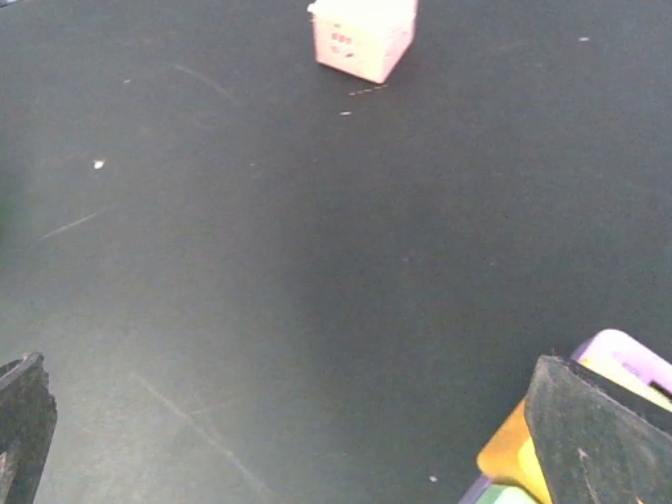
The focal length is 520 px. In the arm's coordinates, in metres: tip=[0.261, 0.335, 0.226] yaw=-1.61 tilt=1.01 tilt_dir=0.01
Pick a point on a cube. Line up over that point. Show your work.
Cube: at (365, 12)
Where the gripper would land: (325, 477)
Gap right in the image ≈ 0.045 m
Gap up in the image ≈ 0.296 m
Image right, in the arm's axes = (cos(yaw), sin(yaw)) = (cos(-1.61), sin(-1.61)) = (-0.039, -0.999)
Image up, in the arm's axes = (-sin(yaw), cos(yaw)) = (0.999, -0.039)
Move = gap right · image right + gap up · image up = 0.045 · (-0.039, -0.999) + 0.296 · (0.999, -0.039) = (0.294, -0.056) m
New position = tip + move = (0.261, 0.335) + (0.294, -0.056) = (0.555, 0.279) m
Length of the move = √(0.294² + (-0.056)²) = 0.299 m
Lined up before the move (within 0.02 m)? 0.299 ≥ 0.02, so no
